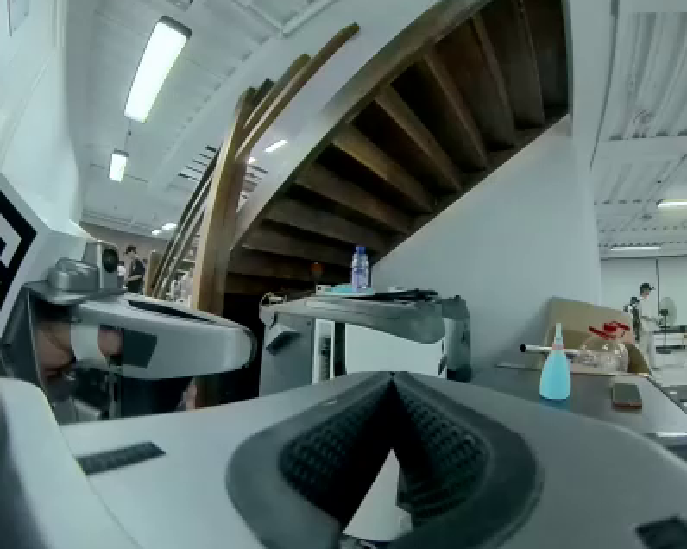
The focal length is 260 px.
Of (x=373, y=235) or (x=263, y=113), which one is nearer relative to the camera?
(x=263, y=113)

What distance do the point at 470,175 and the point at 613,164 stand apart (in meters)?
1.686

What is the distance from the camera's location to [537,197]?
1.527 metres

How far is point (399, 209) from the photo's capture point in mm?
2007

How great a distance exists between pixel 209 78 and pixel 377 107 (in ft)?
5.440

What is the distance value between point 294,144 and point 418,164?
795mm

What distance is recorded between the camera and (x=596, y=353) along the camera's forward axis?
2.666ft

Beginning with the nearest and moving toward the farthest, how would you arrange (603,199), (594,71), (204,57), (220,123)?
(594,71)
(204,57)
(220,123)
(603,199)

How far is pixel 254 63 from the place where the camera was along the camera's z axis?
136.7 centimetres

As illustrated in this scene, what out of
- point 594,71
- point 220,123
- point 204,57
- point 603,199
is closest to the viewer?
point 594,71

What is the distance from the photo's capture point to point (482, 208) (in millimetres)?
1769

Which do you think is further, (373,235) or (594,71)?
(373,235)

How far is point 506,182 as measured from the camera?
5.428 ft

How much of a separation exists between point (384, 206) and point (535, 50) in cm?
146.4

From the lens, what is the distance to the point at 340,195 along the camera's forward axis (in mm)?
1547

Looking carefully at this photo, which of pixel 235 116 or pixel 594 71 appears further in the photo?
pixel 235 116

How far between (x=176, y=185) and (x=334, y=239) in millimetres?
3752

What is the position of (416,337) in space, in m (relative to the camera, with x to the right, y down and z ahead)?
(0.228, 0.205, 0.804)

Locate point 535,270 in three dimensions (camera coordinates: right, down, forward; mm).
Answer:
(1346, -3, 1532)

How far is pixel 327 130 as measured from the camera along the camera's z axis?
107.6 cm

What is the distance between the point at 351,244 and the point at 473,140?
1175mm

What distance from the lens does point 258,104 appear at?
1.550 meters

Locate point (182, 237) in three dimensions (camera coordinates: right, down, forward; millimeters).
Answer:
(-1411, -291, 2166)
